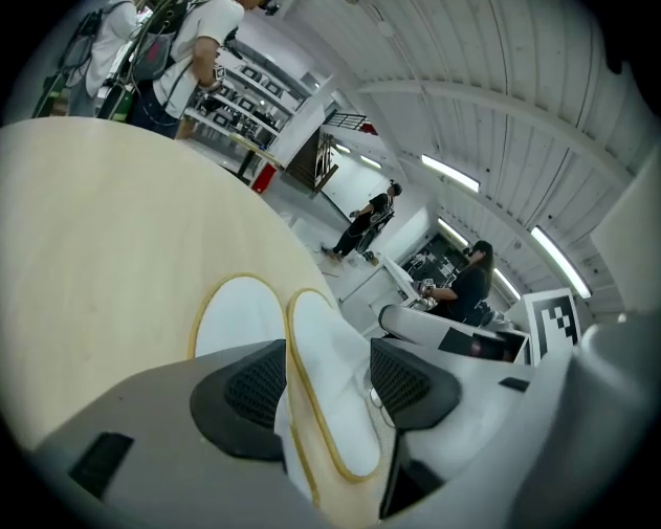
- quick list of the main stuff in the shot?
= White slippers, round wooden surface, gripper, people, shelves, ceiling lights
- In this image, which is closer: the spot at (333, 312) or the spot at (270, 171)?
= spot at (333, 312)
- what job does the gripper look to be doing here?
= It seems to be handling or arranging a pair of slippers.
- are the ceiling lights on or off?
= The ceiling lights are on.
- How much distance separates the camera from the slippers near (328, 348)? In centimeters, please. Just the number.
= 24.2
